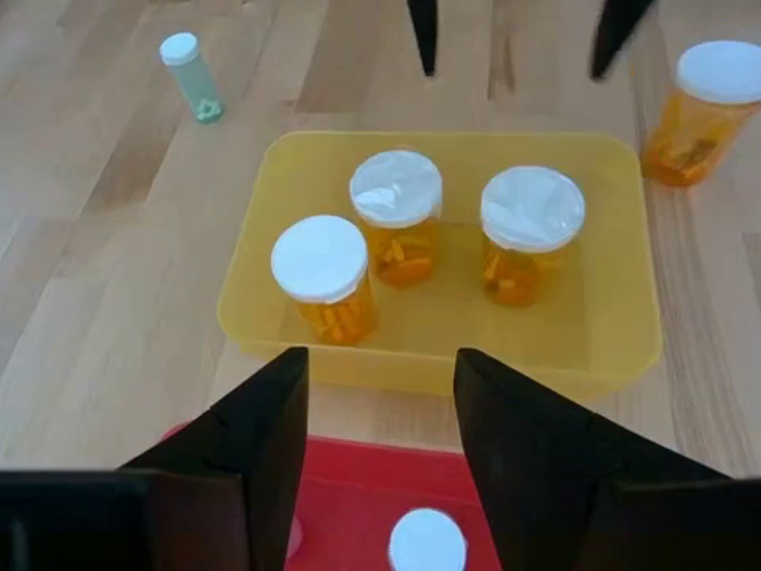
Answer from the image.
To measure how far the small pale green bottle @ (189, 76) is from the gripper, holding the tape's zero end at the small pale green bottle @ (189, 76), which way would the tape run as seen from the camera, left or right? right
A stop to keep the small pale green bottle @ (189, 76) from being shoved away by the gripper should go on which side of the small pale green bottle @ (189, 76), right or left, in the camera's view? left
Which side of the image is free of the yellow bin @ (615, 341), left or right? left
